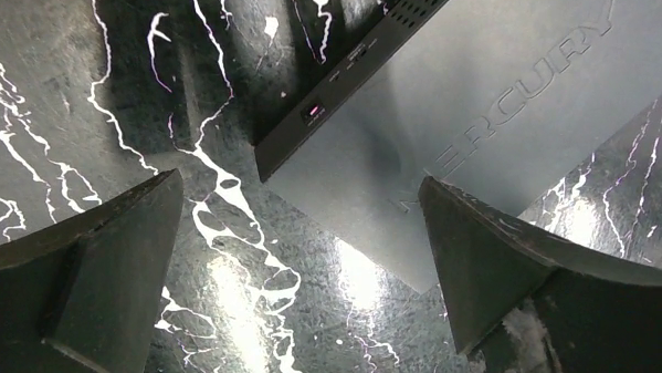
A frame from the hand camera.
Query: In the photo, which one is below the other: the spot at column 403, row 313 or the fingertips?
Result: the spot at column 403, row 313
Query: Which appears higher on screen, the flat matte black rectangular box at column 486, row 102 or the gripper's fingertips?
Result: the flat matte black rectangular box at column 486, row 102
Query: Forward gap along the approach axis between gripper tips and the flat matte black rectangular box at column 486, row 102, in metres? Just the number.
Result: 0.025
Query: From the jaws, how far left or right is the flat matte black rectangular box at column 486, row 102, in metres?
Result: right 0.065
